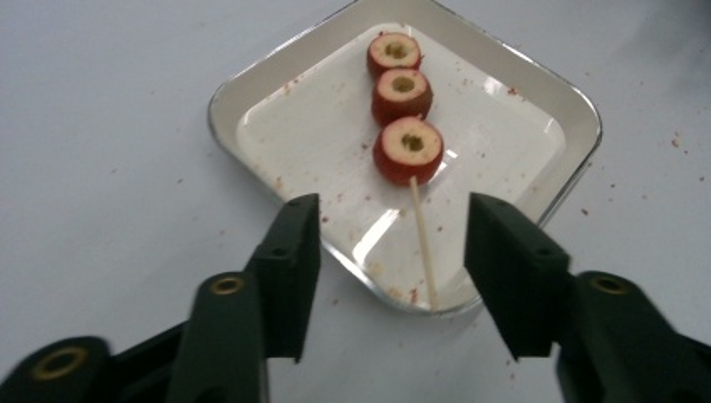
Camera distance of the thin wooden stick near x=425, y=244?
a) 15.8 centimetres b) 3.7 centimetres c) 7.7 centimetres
a
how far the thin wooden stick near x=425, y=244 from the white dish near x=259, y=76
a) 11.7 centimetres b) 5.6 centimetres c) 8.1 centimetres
a
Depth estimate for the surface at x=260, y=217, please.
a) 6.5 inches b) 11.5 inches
a
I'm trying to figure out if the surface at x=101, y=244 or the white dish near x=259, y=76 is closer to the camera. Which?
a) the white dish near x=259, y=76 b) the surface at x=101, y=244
b
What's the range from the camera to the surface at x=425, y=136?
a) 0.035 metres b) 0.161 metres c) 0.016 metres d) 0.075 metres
b
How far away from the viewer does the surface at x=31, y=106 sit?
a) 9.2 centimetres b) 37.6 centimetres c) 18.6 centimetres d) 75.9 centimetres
c
